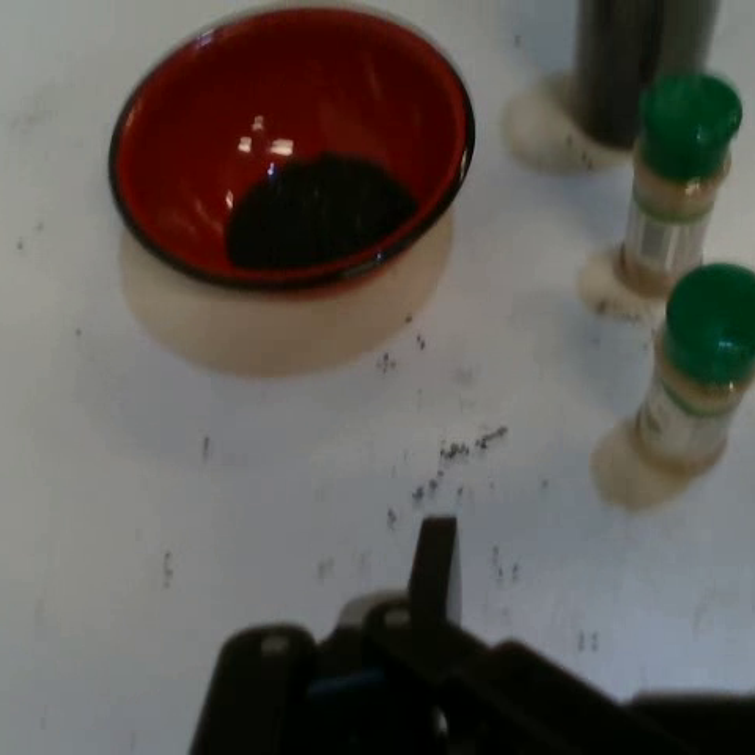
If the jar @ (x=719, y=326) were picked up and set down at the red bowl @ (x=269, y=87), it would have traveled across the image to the left.
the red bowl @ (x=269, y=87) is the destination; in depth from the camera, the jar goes farther
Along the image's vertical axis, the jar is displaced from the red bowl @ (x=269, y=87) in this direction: down.
